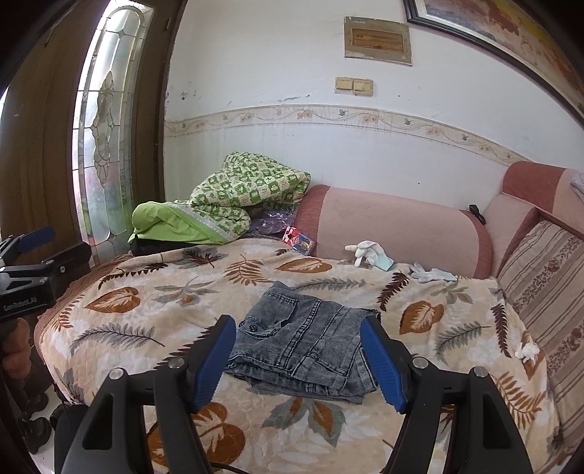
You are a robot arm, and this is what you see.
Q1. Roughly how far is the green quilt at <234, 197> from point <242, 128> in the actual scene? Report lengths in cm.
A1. 50.5 cm

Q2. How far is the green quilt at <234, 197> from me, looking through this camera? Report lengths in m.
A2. 0.741 m

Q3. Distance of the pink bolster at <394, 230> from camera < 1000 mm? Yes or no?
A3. Yes

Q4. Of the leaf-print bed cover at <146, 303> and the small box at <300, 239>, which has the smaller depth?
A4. The leaf-print bed cover

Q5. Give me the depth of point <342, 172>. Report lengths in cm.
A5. 94.9 cm

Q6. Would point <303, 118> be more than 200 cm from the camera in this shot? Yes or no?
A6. No

